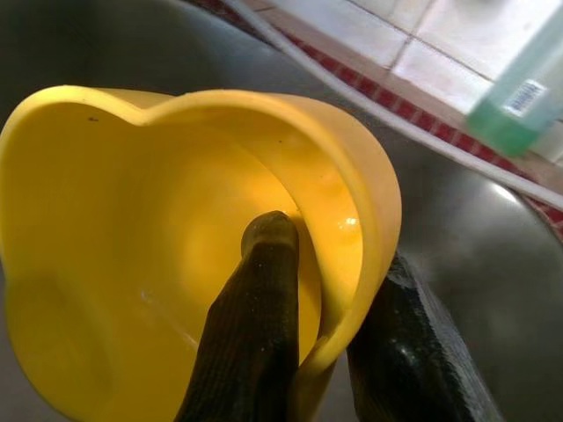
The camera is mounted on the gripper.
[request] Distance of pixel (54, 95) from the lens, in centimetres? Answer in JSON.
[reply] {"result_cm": 6.7}
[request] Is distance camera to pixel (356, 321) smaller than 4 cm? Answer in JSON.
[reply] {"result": false}
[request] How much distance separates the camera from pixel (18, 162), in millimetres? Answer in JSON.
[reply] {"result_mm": 82}
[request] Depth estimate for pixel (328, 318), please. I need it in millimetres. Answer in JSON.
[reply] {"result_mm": 72}
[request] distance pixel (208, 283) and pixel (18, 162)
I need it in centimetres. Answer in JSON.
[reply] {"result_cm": 7.1}
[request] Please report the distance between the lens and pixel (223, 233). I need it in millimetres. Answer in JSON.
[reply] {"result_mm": 129}
